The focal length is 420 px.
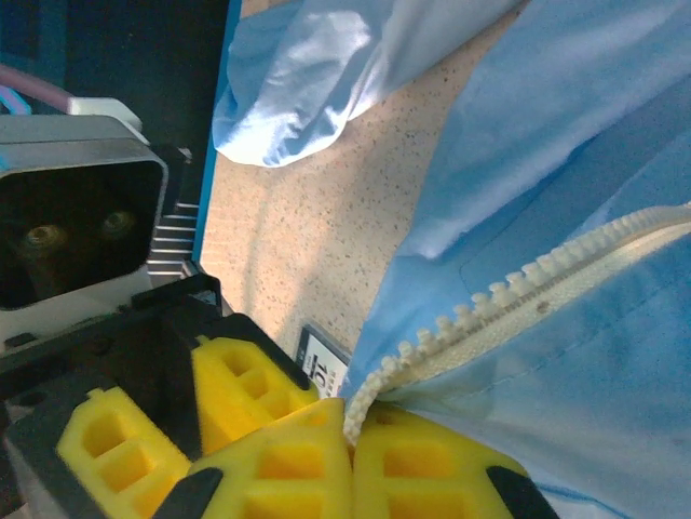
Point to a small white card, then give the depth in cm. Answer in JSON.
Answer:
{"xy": [324, 366], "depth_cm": 32.6}

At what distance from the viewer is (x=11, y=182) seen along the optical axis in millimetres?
91

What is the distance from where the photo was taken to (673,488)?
0.466 ft

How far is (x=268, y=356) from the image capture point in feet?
0.46

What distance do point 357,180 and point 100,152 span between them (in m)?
0.22

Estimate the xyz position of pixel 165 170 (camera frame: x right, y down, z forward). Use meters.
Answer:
(-0.052, -0.027, 0.120)

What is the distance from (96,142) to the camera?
0.355ft

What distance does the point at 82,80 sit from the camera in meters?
0.51

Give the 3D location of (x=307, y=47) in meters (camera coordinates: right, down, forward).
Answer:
(-0.030, -0.161, 0.312)

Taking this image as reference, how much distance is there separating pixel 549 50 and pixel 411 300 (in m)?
0.14

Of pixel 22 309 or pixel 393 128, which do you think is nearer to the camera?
pixel 22 309

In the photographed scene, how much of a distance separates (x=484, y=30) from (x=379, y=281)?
0.16 m

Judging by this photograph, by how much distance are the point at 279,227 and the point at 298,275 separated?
60 mm

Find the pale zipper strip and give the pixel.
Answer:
(518, 292)

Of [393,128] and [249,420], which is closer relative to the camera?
[249,420]

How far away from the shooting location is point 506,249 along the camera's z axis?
7.94 inches

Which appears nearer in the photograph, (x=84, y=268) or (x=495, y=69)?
(x=84, y=268)

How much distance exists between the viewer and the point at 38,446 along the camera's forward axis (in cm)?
9.7

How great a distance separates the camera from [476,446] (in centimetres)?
6.9
